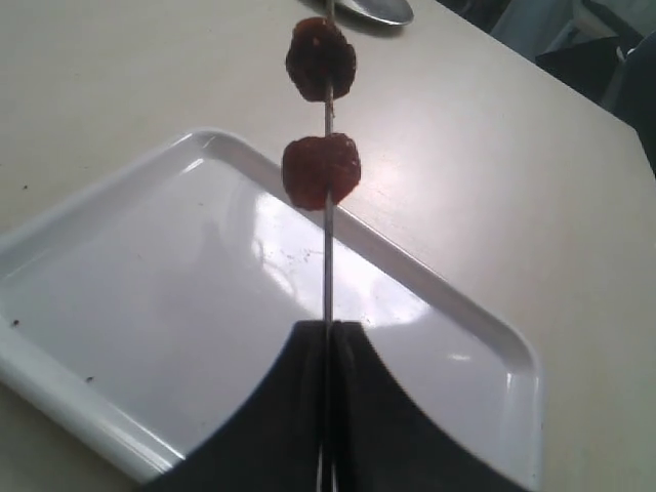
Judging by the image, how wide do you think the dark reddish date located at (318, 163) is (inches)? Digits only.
0.8

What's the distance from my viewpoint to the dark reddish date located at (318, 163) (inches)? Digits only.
5.2

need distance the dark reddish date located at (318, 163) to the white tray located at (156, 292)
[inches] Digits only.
5.5

